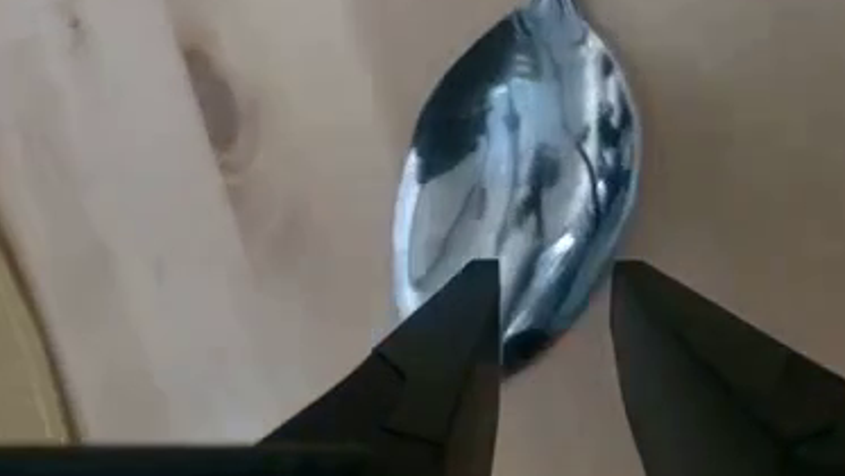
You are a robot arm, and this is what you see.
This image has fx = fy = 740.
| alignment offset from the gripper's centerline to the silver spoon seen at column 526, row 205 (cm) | 0.4 to the left, 0.8 up |
